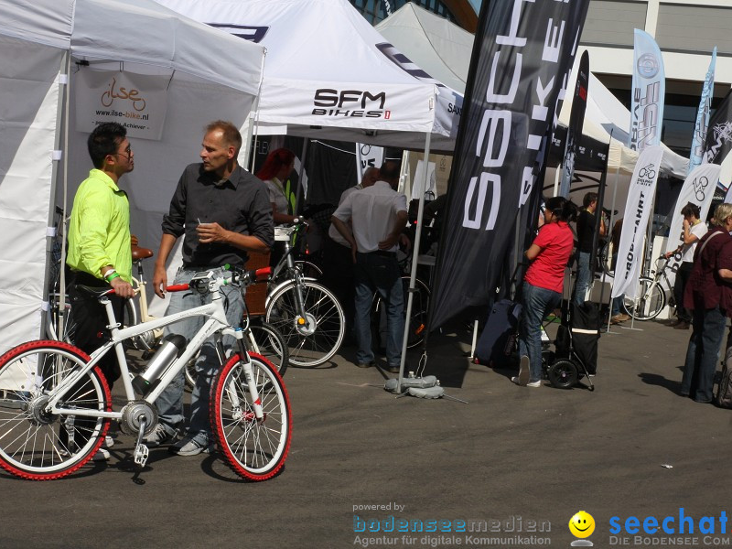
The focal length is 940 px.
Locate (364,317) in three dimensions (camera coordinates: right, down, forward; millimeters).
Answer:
(-13, 408, 9016)

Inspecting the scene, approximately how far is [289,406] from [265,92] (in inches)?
157

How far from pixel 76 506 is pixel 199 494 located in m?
0.63

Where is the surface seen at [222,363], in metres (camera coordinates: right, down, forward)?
(-0.80, 0.50, 5.28)

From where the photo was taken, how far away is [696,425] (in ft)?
26.1

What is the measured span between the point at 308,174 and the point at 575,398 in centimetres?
794

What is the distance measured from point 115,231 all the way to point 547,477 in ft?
9.81

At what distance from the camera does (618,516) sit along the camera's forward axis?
512 centimetres

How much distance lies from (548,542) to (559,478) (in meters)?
1.26

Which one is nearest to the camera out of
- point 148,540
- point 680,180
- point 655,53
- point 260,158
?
point 148,540

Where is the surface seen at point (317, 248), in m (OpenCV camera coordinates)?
(-0.54, -0.29, 10.52)

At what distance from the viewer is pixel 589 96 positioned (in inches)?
683

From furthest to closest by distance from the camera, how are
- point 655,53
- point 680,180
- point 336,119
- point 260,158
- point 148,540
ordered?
point 680,180, point 655,53, point 260,158, point 336,119, point 148,540

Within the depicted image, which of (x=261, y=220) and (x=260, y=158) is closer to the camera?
(x=261, y=220)

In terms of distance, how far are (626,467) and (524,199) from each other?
248cm

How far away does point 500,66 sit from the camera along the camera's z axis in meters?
7.34

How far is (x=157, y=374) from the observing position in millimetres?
5059

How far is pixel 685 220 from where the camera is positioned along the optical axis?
48.5 ft

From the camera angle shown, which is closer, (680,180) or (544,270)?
(544,270)

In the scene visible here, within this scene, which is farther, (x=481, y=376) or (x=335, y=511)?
(x=481, y=376)

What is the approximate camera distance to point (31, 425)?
4.87 m

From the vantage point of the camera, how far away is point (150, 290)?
9039 mm

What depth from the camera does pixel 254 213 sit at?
5.53 m
